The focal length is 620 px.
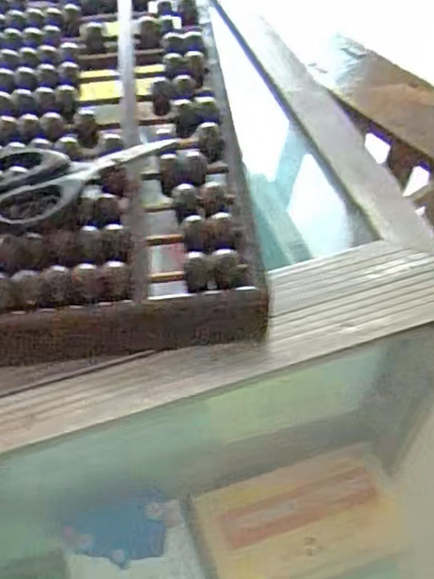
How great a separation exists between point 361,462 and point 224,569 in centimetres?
13.3

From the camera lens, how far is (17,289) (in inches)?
12.31

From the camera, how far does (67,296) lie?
313mm

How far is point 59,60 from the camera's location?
45.0cm

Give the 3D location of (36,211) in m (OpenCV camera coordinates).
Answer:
(-0.097, -0.042, 0.338)

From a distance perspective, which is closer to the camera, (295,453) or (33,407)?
(33,407)

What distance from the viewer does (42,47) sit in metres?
0.46

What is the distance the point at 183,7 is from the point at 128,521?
1.281ft

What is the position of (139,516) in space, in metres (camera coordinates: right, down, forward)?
(-0.055, 0.160, 0.422)

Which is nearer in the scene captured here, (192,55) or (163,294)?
(163,294)

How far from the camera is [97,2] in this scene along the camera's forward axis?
50.7 cm

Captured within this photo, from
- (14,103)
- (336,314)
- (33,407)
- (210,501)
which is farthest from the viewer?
(210,501)

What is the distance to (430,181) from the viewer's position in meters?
1.19

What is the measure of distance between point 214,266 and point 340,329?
75 millimetres

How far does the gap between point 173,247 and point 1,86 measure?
0.616 feet

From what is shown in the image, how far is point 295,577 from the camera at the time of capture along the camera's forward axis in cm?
41.9

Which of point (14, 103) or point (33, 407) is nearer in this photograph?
point (33, 407)

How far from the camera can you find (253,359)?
321 mm

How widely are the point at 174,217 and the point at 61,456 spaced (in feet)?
0.59

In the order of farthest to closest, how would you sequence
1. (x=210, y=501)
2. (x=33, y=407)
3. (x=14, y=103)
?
(x=210, y=501) → (x=14, y=103) → (x=33, y=407)

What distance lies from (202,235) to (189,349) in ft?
0.20

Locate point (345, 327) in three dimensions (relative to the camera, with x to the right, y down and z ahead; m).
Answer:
(0.068, 0.021, 0.333)

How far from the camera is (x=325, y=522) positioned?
444 millimetres
